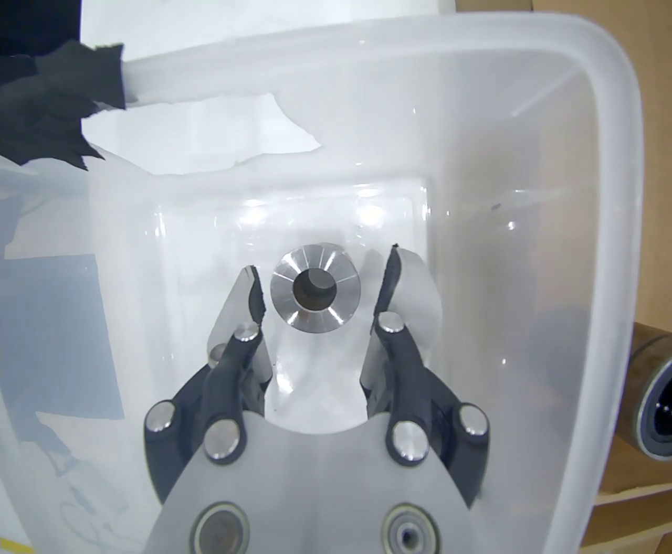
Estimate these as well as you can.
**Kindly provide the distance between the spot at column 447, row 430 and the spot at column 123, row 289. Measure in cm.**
20.3 centimetres

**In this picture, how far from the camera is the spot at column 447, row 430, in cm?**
6.7 centimetres

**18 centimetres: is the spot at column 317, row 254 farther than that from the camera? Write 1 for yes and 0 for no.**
0

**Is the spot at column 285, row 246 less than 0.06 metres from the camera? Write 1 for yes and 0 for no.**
0

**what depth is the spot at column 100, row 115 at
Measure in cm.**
15.8 centimetres

